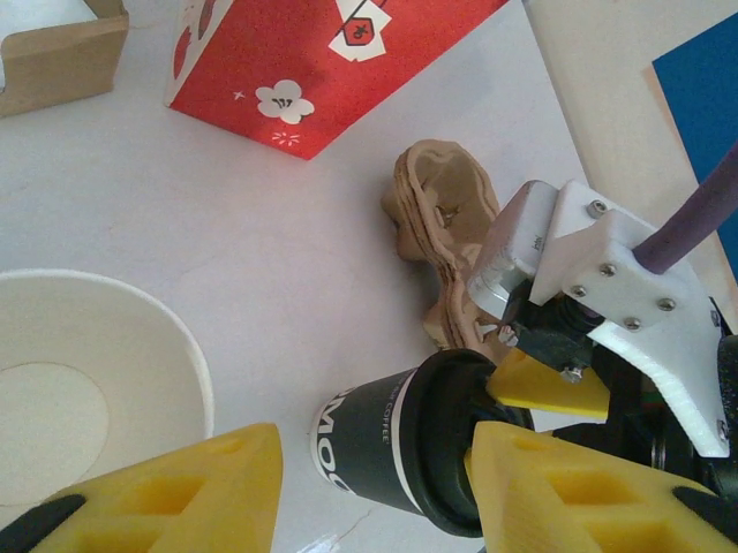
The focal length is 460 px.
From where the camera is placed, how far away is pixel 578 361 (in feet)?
0.43

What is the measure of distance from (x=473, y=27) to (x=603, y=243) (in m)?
0.18

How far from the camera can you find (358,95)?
282 millimetres

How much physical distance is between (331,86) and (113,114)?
5.17 inches

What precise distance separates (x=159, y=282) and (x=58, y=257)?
50 millimetres

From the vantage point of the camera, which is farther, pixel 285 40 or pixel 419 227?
pixel 419 227

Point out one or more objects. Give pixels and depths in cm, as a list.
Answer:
- bench [231, 266]: 28.9 cm
- empty white cup [81, 380]: 22.1 cm
- red bag [310, 59]: 25.4 cm
- moulded cup carrier [444, 219]: 41.6 cm
- black coffee cup [375, 445]: 22.5 cm

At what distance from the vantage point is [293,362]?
0.30 m

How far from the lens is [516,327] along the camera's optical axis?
123 millimetres

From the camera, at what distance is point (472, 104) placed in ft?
1.78

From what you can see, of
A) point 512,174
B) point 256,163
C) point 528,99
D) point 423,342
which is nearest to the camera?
point 256,163

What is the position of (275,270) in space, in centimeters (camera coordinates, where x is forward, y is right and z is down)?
(30.9, -6.4, -0.4)

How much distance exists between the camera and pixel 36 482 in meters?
0.20

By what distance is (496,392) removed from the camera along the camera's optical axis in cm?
21.4

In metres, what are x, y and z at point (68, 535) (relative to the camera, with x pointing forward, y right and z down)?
(0.055, -0.037, 0.032)

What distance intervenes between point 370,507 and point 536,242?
24.7 centimetres

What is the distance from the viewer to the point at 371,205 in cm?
38.5

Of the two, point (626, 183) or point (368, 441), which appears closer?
point (368, 441)
